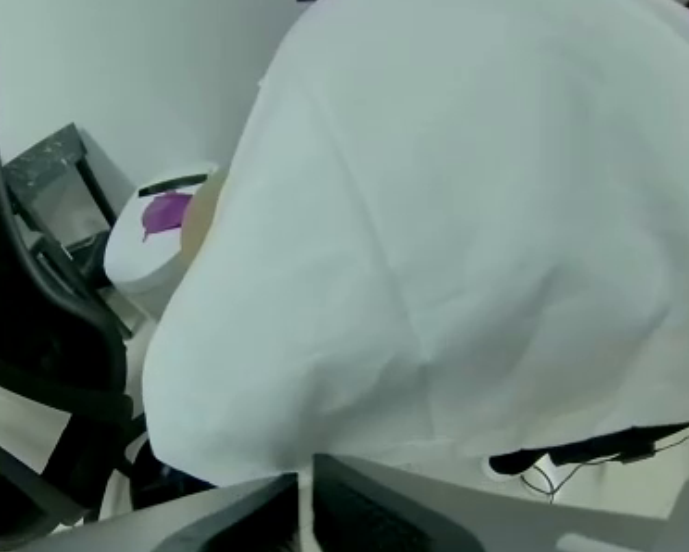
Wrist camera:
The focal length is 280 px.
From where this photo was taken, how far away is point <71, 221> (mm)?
950
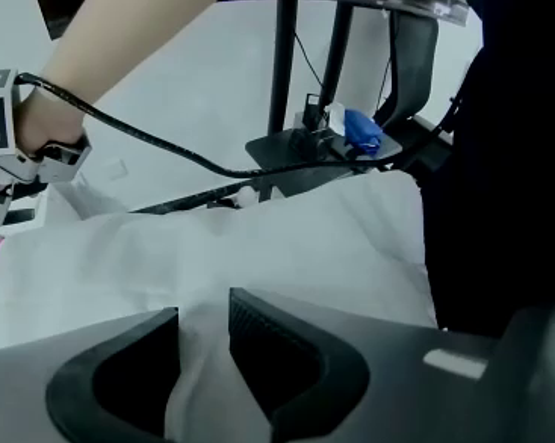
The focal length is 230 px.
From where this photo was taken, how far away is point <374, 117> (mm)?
1092
